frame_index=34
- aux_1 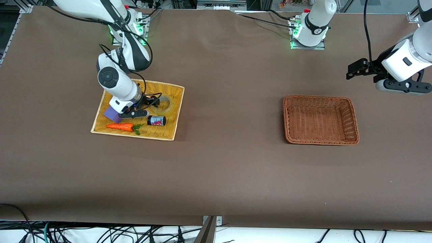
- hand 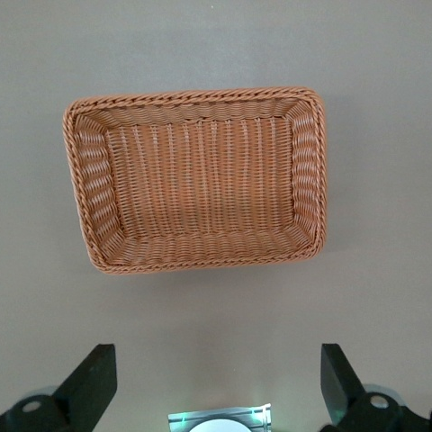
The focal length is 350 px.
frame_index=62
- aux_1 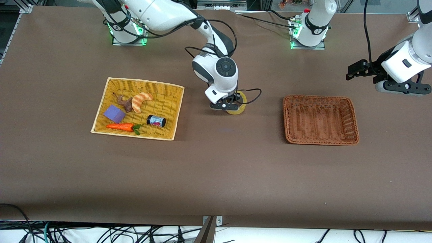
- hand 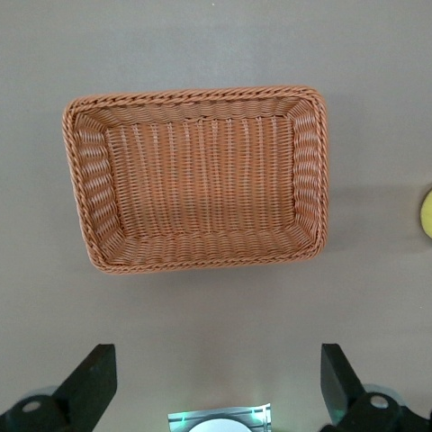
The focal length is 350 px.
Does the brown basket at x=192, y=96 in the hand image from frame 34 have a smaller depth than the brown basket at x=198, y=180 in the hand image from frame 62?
Yes.
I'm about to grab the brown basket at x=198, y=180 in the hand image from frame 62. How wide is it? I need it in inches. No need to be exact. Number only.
9
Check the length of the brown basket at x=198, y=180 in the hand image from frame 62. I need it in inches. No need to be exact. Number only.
13
